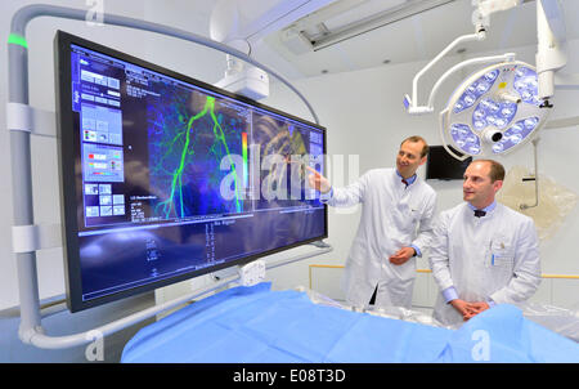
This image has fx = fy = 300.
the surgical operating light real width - 0.54 m
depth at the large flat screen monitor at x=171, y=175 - 1.06 m
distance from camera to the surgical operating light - 1.45 m
